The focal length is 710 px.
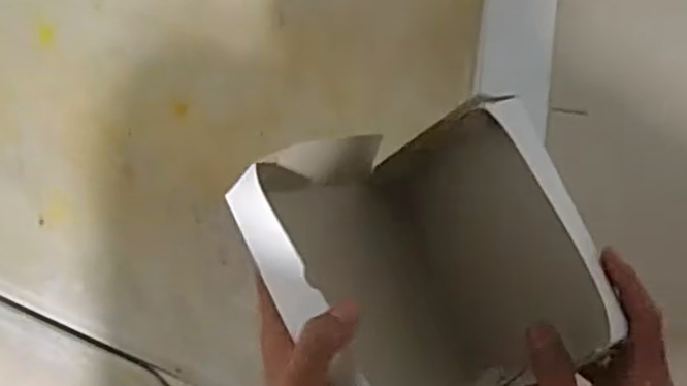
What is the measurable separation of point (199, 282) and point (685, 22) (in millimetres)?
566

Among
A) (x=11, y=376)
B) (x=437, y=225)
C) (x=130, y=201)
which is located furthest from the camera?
(x=130, y=201)

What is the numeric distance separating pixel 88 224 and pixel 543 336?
49.0 cm

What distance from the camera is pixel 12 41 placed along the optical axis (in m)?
0.779

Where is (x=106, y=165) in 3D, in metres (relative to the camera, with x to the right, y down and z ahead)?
(-0.248, -0.028, 0.749)

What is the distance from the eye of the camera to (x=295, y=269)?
38.9 centimetres

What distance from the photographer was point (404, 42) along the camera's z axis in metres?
0.771

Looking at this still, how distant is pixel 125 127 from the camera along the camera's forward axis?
30.18 inches

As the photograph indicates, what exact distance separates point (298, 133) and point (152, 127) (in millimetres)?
161

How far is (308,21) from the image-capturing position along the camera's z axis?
0.792 metres

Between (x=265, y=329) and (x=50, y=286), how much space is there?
0.384m

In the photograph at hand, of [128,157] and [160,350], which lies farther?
[128,157]

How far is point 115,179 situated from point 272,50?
0.220 m

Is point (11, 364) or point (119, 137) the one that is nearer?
point (11, 364)

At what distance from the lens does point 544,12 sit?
735 millimetres

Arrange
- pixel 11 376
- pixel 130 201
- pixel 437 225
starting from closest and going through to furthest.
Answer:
pixel 437 225 → pixel 11 376 → pixel 130 201

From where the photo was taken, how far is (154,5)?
81.6 cm

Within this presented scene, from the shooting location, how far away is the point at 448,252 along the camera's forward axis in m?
0.485

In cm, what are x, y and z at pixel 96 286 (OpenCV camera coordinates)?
(-24.6, 9.3, 70.6)

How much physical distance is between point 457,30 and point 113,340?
1.582 feet

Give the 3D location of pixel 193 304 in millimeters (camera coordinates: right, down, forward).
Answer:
(-150, 112, 707)

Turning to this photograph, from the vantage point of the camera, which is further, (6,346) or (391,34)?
(391,34)

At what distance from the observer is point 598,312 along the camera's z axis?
15.80 inches
